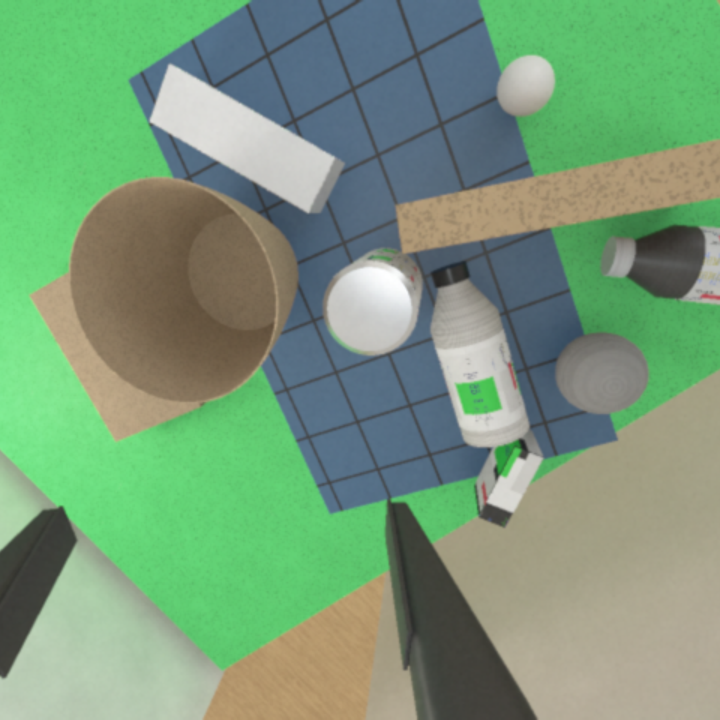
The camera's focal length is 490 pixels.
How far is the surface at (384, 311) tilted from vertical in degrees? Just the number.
90

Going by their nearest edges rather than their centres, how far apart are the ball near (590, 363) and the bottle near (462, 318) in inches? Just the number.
1.2

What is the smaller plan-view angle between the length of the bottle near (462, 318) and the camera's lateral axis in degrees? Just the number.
71

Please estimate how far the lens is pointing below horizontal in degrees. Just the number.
71

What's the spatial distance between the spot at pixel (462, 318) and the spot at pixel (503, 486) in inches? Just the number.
6.0

